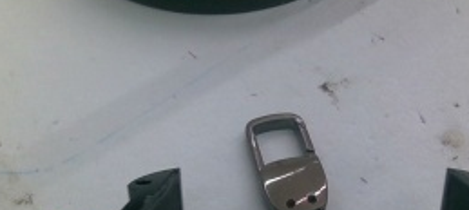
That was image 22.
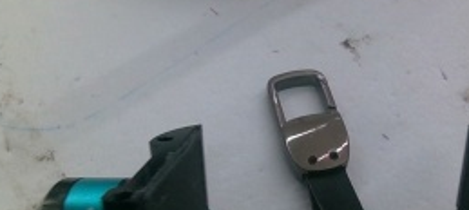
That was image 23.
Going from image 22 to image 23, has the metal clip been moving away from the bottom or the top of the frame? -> The bottom
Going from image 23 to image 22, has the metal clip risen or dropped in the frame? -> Dropped
